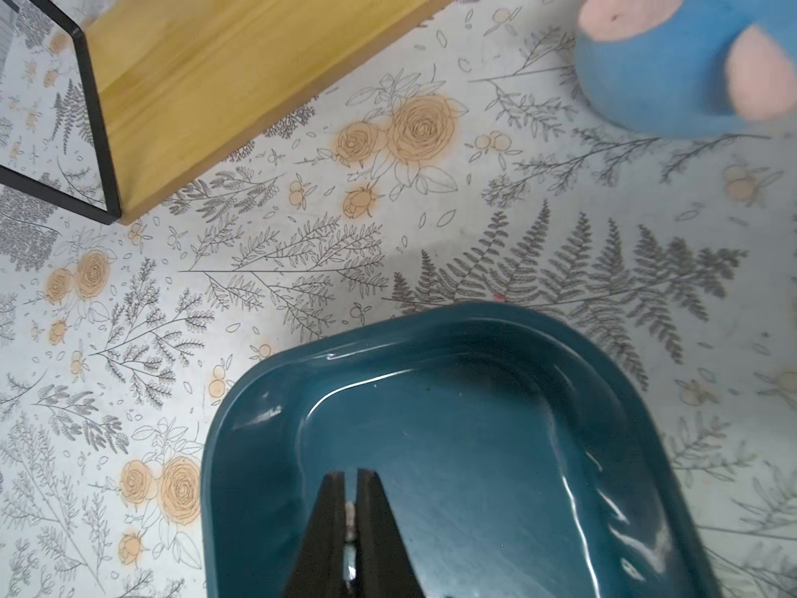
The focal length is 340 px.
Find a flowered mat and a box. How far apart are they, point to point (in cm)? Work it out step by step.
Flowered mat: at (238, 258), depth ≈ 23.7 cm
Box: at (238, 414), depth ≈ 15.1 cm
Difference in the image plane ≈ 8.0 cm
Depth difference = 23.7 − 15.1 = 8.6 cm
Total distance = √(difference in the image plane² + depth difference²) = √(8.0² + 8.6²) = 11.7 cm
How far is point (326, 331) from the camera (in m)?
0.21
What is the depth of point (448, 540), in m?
0.17
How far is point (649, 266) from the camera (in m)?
0.16
